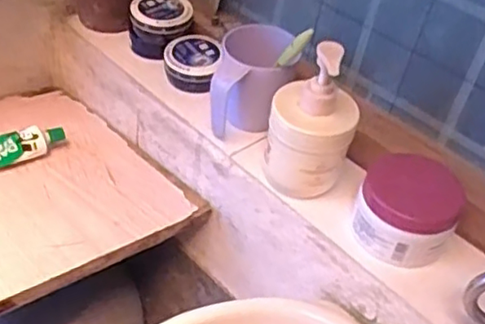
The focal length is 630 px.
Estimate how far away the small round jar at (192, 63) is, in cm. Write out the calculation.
Edge pixels: (192, 34), (192, 93)
Actual size ≈ 6.8 cm
Apparent size = 93 − 34 = 59 px
Depth = focal length × actual size / apparent size = 630 × 6.8 / 59 = 72.6 cm
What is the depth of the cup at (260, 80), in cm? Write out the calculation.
Edge pixels: (252, 23), (221, 139)
Actual size ≈ 12.3 cm
Apparent size = √((252 − 221)² + (139 − 23)²) = 120 px
Depth = focal length × actual size / apparent size = 630 × 12.3 / 120 = 64.6 cm
